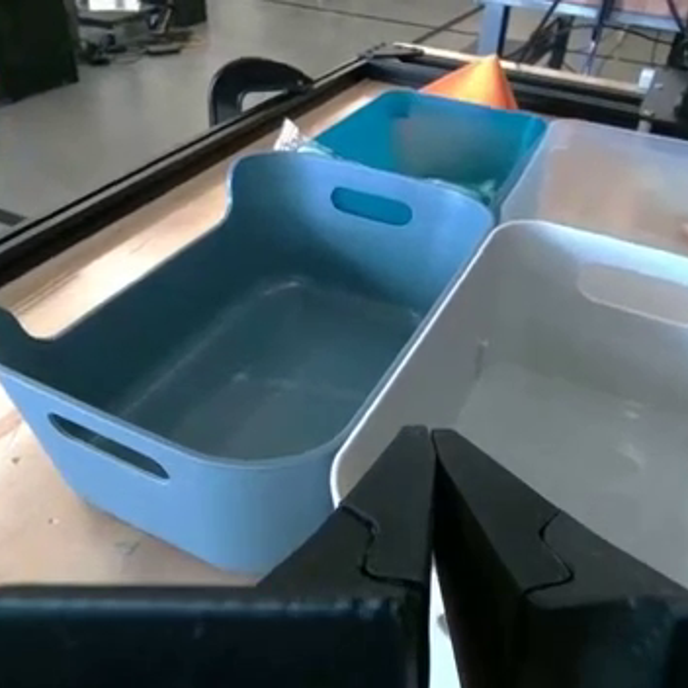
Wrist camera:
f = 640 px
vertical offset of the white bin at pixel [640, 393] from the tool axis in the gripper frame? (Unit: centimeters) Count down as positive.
6.7
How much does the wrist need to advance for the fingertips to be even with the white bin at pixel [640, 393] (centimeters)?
18.9
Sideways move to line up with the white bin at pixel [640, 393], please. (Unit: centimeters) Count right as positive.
12.2
